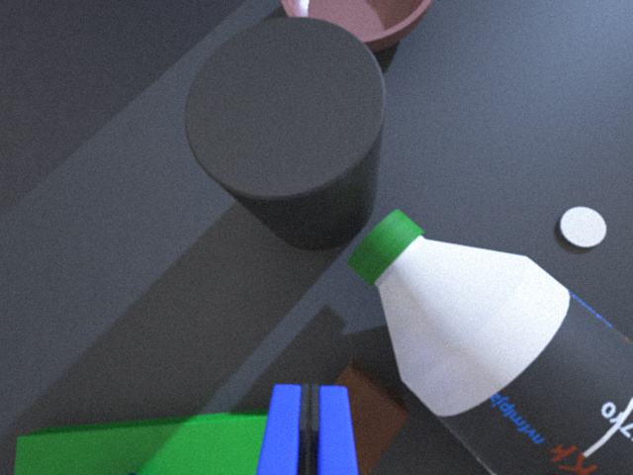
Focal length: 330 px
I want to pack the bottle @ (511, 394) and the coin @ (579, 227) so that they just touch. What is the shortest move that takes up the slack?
4.0 cm
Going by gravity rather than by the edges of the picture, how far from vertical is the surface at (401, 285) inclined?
47°
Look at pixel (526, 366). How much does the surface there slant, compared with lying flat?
5°
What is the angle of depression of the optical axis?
75°
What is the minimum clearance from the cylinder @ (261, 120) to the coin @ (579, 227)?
8.5 cm
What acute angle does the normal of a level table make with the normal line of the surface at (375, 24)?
0°
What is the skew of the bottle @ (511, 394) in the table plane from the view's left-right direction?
46°
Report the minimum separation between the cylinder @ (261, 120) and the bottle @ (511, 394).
1.1 cm
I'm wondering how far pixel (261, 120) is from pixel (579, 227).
15.0 cm
